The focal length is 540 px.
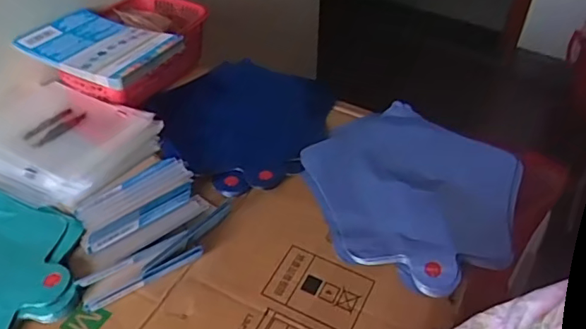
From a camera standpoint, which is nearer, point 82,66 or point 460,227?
point 460,227

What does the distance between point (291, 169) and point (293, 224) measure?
0.086 metres

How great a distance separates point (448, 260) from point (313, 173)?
18.4 centimetres

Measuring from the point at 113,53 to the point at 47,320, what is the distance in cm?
33.9

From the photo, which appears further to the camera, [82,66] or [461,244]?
[82,66]

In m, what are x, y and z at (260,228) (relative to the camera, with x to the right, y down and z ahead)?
(-0.035, 0.069, 0.576)

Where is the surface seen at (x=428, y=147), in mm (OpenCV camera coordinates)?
(173, -21, 686)

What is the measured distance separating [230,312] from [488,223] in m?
0.295

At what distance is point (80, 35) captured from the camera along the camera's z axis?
723 millimetres

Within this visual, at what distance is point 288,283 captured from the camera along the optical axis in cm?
53.1

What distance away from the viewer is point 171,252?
519mm

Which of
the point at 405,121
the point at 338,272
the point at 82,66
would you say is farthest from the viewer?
the point at 405,121

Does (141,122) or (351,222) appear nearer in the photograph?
(351,222)

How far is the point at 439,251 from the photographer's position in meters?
0.548

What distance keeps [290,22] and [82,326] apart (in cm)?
115.3

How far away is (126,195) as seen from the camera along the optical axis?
58.1 cm

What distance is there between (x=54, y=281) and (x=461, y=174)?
18.30 inches

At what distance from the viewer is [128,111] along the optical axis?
685mm

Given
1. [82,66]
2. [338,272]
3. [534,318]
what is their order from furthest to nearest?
[82,66]
[338,272]
[534,318]

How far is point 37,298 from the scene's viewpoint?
489 mm

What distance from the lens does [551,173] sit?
104.9 cm

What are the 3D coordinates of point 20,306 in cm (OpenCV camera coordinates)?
(-24.7, 12.9, 48.5)

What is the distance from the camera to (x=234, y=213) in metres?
0.584
